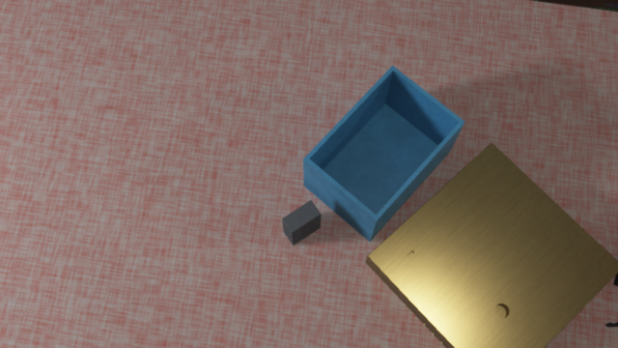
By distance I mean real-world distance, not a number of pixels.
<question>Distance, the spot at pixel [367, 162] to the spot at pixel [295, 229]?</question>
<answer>14.9 centimeters</answer>
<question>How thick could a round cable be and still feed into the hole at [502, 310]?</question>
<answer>1.7 centimeters</answer>
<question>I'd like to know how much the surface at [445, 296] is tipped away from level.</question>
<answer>0°</answer>
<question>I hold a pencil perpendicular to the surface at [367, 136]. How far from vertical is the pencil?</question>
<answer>0°</answer>
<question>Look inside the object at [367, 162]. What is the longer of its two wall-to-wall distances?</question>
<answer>15.0 centimeters</answer>
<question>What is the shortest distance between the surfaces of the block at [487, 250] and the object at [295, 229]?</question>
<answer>7.0 centimeters</answer>
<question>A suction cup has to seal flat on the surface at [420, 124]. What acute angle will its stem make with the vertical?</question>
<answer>89°</answer>
